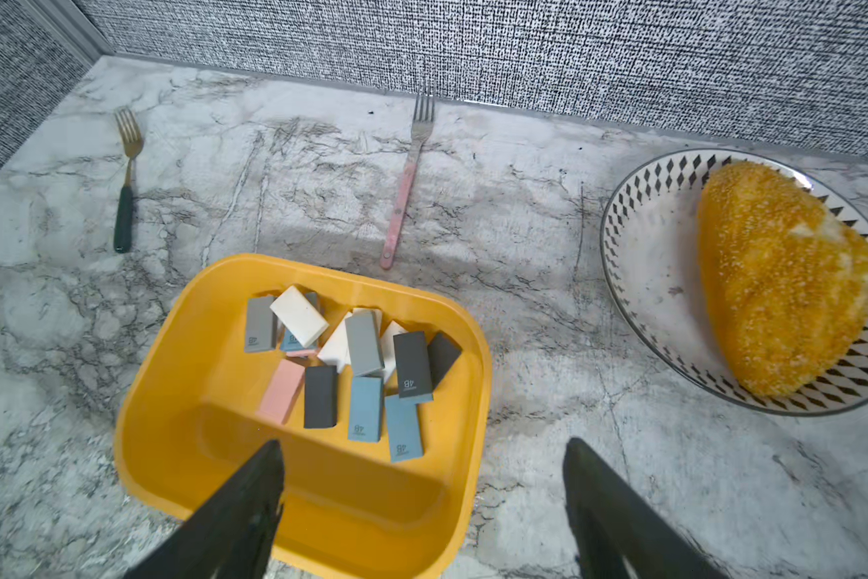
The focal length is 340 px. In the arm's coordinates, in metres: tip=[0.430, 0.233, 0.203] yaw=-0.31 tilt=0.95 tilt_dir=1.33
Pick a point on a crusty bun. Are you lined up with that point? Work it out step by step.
Crusty bun: at (783, 280)
Going straight down, the gripper lands at: (448, 460)
Offset right in the picture ≈ 0.221 m
Offset up in the picture ≈ 0.097 m
Picture right, in the arm's axes = (cos(yaw), sin(yaw)) = (cos(-0.31), sin(-0.31)) = (0.952, -0.305)
Picture up, in the arm's axes = (-sin(yaw), cos(yaw)) = (0.305, 0.952)
Move = offset right × picture right + offset up × picture up = 0.221 × (0.952, -0.305) + 0.097 × (0.305, 0.952) = (0.240, 0.025) m
New position = tip + move = (0.430, 0.233) + (0.240, 0.025) = (0.670, 0.258) m
Distance to move = √(0.240² + 0.025²) = 0.241 m
Lined up (within 0.02 m)? 0.241 ≥ 0.02, so no
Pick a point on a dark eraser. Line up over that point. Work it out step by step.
Dark eraser: at (412, 365)
Going straight down, the gripper lands at: (448, 460)
Offset right in the picture ≈ -0.026 m
Offset up in the picture ≈ 0.060 m
Picture right, in the arm's axes = (cos(yaw), sin(yaw)) = (cos(-0.31), sin(-0.31)) = (0.952, -0.305)
Picture up, in the arm's axes = (-sin(yaw), cos(yaw)) = (0.305, 0.952)
Move = offset right × picture right + offset up × picture up = -0.026 × (0.952, -0.305) + 0.060 × (0.305, 0.952) = (-0.006, 0.065) m
New position = tip + move = (0.430, 0.233) + (-0.006, 0.065) = (0.424, 0.298) m
Distance to move = √((-0.006)² + 0.065²) = 0.065 m
Lined up before moving (within 0.02 m)? 0.065 ≥ 0.02, so no
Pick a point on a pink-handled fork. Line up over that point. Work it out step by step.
Pink-handled fork: at (403, 202)
Going straight down, the gripper lands at: (448, 460)
Offset right in the picture ≈ -0.041 m
Offset up in the picture ≈ 0.224 m
Picture right, in the arm's axes = (cos(yaw), sin(yaw)) = (cos(-0.31), sin(-0.31)) = (0.952, -0.305)
Picture up, in the arm's axes = (-sin(yaw), cos(yaw)) = (0.305, 0.952)
Move = offset right × picture right + offset up × picture up = -0.041 × (0.952, -0.305) + 0.224 × (0.305, 0.952) = (0.029, 0.226) m
New position = tip + move = (0.430, 0.233) + (0.029, 0.226) = (0.459, 0.459) m
Distance to move = √(0.029² + 0.226²) = 0.228 m
Lined up before moving (within 0.02 m)? 0.228 ≥ 0.02, so no
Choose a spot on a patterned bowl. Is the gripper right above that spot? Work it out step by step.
Patterned bowl: at (647, 269)
Going straight down, the gripper lands at: (448, 460)
Offset right in the picture ≈ 0.181 m
Offset up in the picture ≈ 0.141 m
Picture right, in the arm's axes = (cos(yaw), sin(yaw)) = (cos(-0.31), sin(-0.31)) = (0.952, -0.305)
Picture up, in the arm's axes = (-sin(yaw), cos(yaw)) = (0.305, 0.952)
Move = offset right × picture right + offset up × picture up = 0.181 × (0.952, -0.305) + 0.141 × (0.305, 0.952) = (0.215, 0.079) m
New position = tip + move = (0.430, 0.233) + (0.215, 0.079) = (0.645, 0.312) m
Distance to move = √(0.215² + 0.079²) = 0.229 m
Lined up (within 0.02 m)? 0.229 ≥ 0.02, so no
